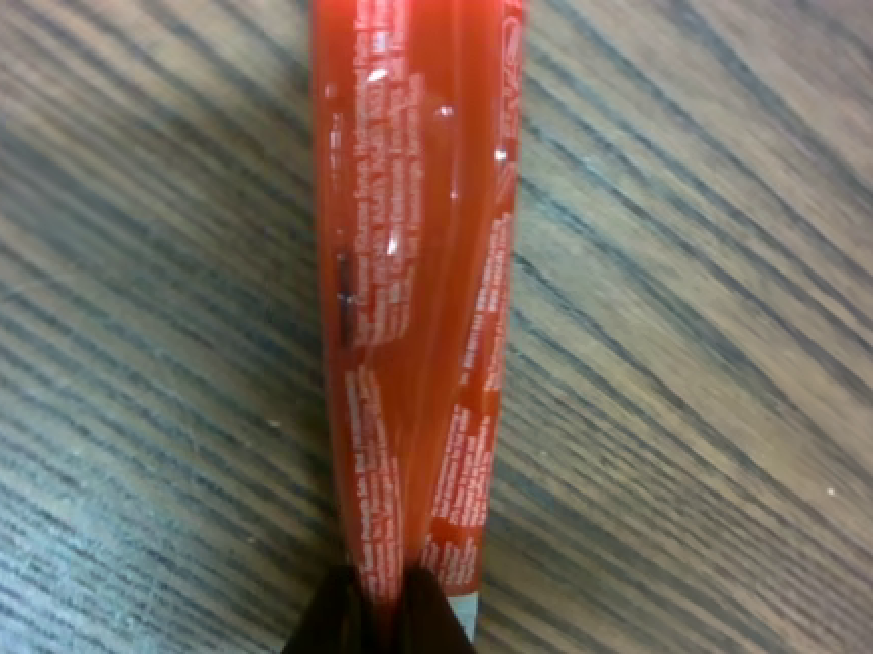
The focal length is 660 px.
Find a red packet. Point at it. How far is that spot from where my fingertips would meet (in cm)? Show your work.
Where the fingertips would meet: at (386, 601), depth ≈ 9.5 cm
Red packet: at (418, 59), depth ≈ 8.1 cm
Ahead = object depth − fingertip depth = 8.1 − 9.5 = -1.4 cm
Right of the fingertips ≈ 0.4 cm
Down from the fingertips ≈ -7.2 cm
Straight-line distance = √(ahead² + right² + down²) = √((-1.4)² + 0.4² + (-7.2)²) = 7.3 cm
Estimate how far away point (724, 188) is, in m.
0.094
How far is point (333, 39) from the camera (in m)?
0.081
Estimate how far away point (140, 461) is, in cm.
9.4
